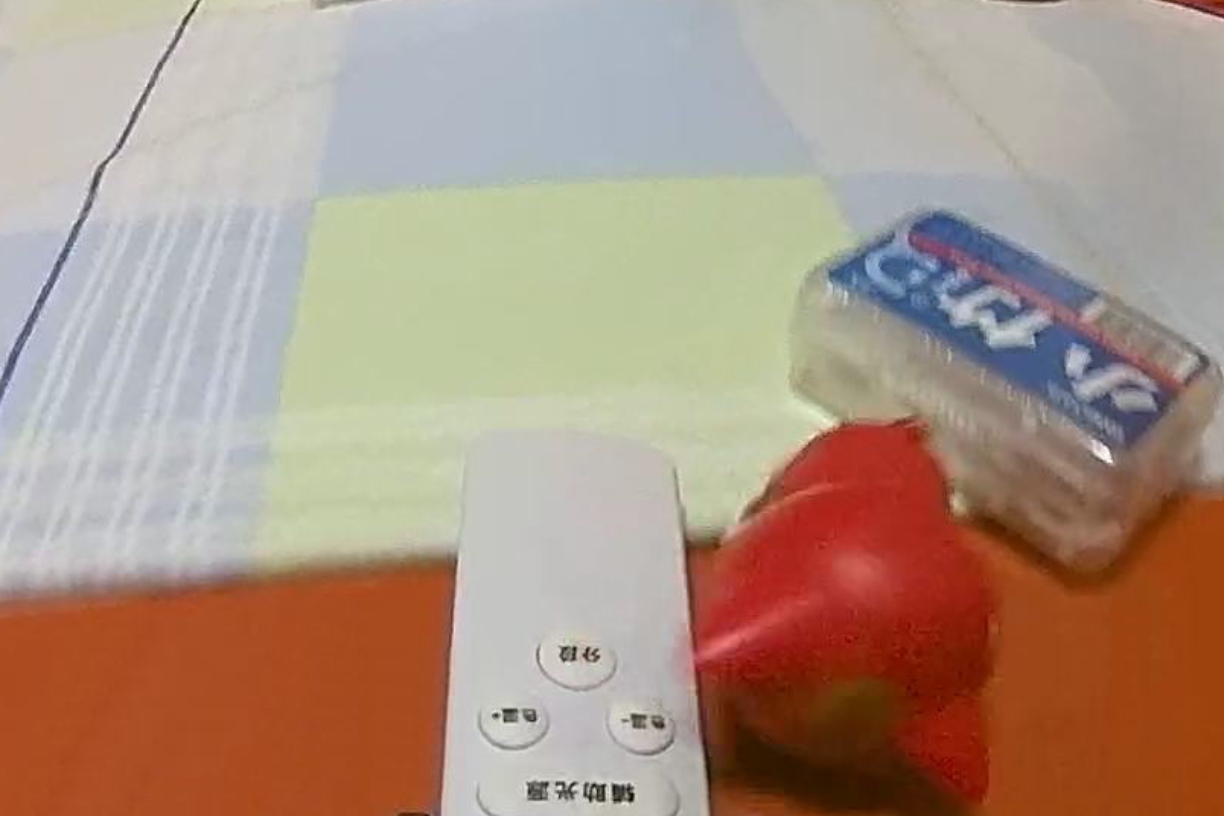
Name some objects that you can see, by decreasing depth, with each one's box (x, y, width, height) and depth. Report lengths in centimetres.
clear plastic box: [790, 212, 432, 360]; 20.1 cm
red toy: [697, 422, 297, 380]; 15.8 cm

